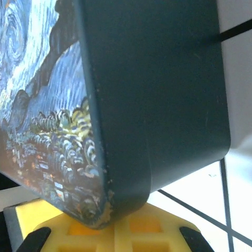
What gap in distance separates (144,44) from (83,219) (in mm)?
56

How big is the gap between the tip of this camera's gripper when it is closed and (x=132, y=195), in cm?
3.7

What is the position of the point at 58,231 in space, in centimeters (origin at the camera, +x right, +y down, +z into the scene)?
(-2.0, 3.2, 6.0)

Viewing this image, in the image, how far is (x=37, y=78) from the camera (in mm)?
72

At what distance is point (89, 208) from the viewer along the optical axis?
0.060m

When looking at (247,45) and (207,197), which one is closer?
(247,45)

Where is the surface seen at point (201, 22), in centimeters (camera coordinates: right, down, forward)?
(2.9, -4.0, 8.2)

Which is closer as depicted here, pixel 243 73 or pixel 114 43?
pixel 114 43

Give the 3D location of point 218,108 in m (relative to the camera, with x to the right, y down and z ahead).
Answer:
(0.038, -0.007, 0.090)

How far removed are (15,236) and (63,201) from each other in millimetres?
88

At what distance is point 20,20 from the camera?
7.5 cm

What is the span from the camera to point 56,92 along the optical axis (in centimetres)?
6.3

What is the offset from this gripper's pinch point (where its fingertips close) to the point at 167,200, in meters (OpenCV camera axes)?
(0.039, 0.024, 0.076)

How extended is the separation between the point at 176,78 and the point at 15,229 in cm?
13.4

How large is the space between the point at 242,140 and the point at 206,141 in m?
0.028

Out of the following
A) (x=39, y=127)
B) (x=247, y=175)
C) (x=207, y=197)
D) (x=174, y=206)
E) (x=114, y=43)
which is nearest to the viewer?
(x=114, y=43)

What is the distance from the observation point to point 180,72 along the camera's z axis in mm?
72

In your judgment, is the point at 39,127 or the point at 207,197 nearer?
the point at 39,127

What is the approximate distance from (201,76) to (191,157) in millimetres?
31

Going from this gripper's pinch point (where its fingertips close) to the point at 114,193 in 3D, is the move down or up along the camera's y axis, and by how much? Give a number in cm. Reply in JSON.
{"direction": "up", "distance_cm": 1.7}

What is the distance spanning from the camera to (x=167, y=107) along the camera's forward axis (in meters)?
0.067

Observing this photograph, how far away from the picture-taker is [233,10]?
0.091 meters

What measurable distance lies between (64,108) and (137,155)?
25 mm

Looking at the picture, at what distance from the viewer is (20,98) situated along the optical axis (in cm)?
8.7

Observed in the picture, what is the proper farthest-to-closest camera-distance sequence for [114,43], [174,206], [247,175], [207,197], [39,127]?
1. [174,206]
2. [207,197]
3. [247,175]
4. [39,127]
5. [114,43]

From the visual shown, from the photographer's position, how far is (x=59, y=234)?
0.059 m

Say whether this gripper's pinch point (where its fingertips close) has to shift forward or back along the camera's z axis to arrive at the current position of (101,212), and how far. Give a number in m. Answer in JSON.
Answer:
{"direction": "back", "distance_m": 0.036}
